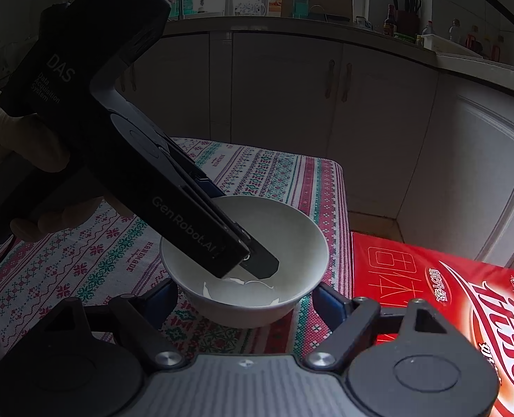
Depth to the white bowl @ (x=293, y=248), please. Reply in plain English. 7 inches, roughly.
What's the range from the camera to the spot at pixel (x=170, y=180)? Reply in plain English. Looks like 4 inches.
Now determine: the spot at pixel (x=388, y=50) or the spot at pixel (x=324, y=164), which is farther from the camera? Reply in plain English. The more distant is the spot at pixel (x=388, y=50).
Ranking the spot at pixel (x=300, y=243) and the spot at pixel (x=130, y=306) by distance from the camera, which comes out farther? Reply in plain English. The spot at pixel (x=300, y=243) is deeper.
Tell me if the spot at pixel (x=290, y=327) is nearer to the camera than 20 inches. Yes.
